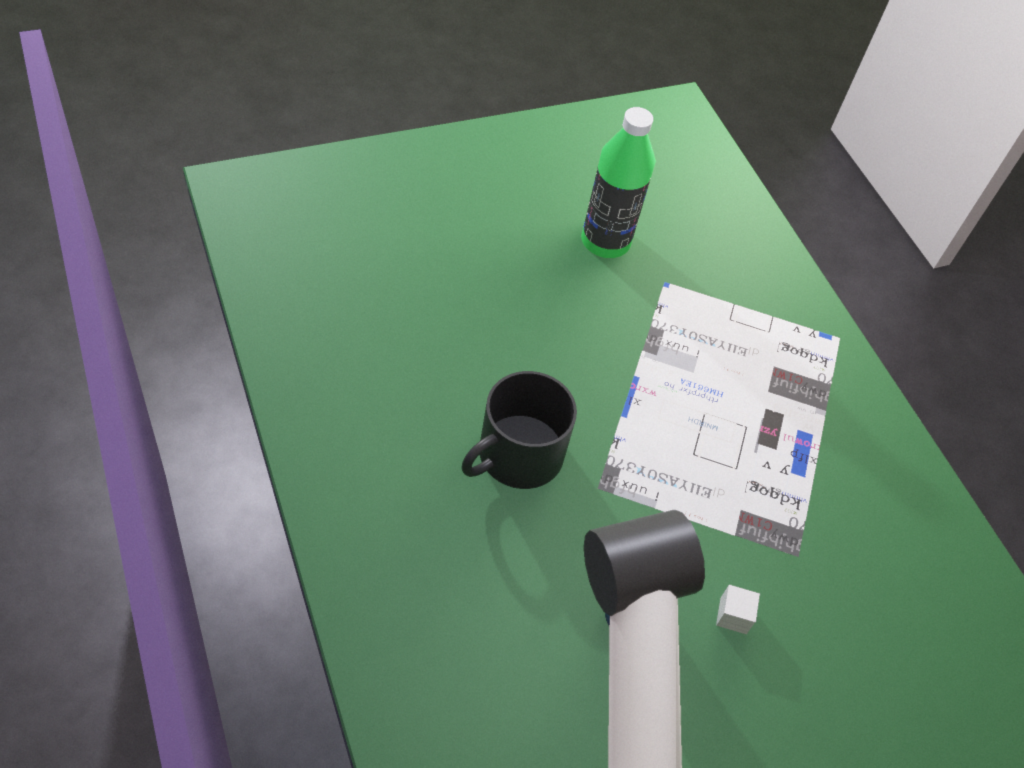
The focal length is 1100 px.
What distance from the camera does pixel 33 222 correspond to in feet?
6.926

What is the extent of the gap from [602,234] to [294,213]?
35.9 centimetres

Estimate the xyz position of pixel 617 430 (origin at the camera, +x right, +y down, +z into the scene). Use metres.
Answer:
(0.111, 0.049, 1.160)

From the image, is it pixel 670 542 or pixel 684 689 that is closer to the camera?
pixel 670 542

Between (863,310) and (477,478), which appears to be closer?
(477,478)

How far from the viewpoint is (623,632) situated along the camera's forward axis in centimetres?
65.4

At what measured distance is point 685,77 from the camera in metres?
2.582

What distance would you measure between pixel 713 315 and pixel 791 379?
116 mm

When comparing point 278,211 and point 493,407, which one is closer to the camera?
point 493,407

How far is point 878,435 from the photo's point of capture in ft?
3.922

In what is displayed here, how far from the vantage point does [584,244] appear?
130.6 centimetres

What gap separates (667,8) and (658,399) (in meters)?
1.820

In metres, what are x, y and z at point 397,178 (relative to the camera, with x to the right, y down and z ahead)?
(-0.139, -0.249, 1.336)

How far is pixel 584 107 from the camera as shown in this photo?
57.06 inches

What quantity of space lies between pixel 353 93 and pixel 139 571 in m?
1.802

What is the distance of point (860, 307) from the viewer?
2.226 m

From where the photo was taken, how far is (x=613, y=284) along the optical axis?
127.7cm

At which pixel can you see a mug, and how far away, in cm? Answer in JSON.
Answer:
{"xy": [525, 420], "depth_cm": 115.0}
